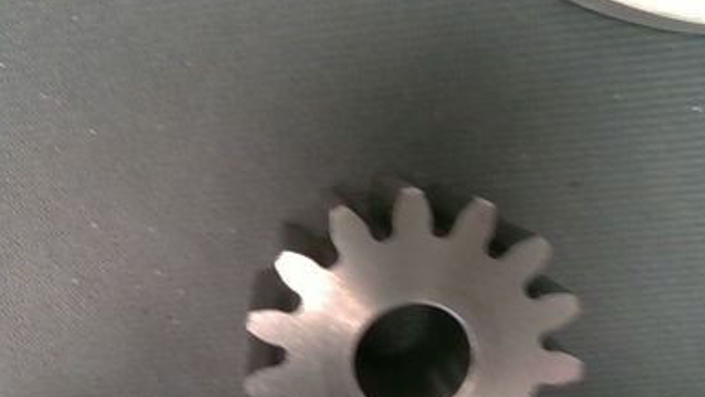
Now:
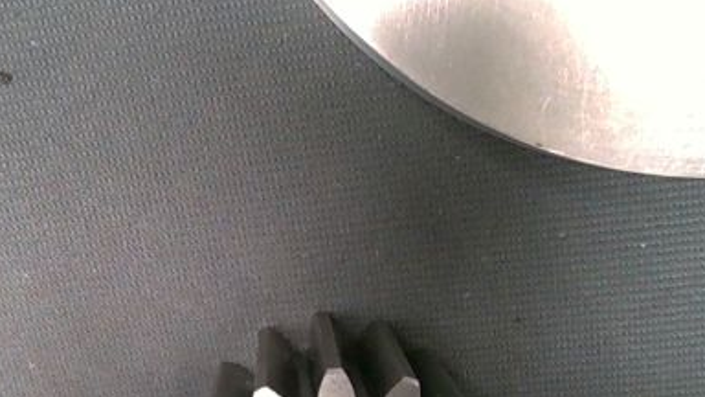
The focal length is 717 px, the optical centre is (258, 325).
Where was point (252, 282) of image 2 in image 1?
[314, 141]
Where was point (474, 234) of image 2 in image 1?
[533, 95]
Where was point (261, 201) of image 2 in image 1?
[327, 58]
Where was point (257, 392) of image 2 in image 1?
[334, 211]
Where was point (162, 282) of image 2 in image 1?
[226, 140]
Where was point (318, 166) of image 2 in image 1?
[383, 23]
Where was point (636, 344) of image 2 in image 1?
[685, 212]
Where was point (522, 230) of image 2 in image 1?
[579, 92]
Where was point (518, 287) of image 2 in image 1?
[573, 151]
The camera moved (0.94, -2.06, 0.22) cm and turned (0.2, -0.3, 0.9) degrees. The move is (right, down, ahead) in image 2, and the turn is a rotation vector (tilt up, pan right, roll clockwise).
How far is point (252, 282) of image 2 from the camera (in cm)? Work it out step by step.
Same point in image 1: (314, 141)
Lens distortion: small
With the camera's turn undone = (314, 141) rotated by (-0.2, 0.3, -0.9) degrees = (315, 143)
Shift in y = 143 − 282 = -139 px
Pixels from centre = 143 − 325 = -182 px
Depth = (focal length × move down − pixels from centre × move ahead) ÷ shift = (717 × (-2.06) − (-182) × 0.22) ÷ (-139) = (-1477.02 − (-40.04)) ÷ (-139) = -1436.98 ÷ (-139) = 10.3 cm
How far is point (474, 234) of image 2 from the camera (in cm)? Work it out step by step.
Same point in image 1: (533, 95)
Lens distortion: small
With the camera's turn undone = (533, 95) rotated by (-0.2, 0.3, -0.9) degrees = (533, 93)
Shift in y = 93 − 234 = -141 px
Pixels from centre = 93 − 325 = -232 px
Depth = (focal length × move down − pixels from centre × move ahead) ÷ shift = (717 × (-2.06) − (-232) × 0.22) ÷ (-141) = (-1477.02 − (-51.04)) ÷ (-141) = -1425.98 ÷ (-141) = 10.1 cm
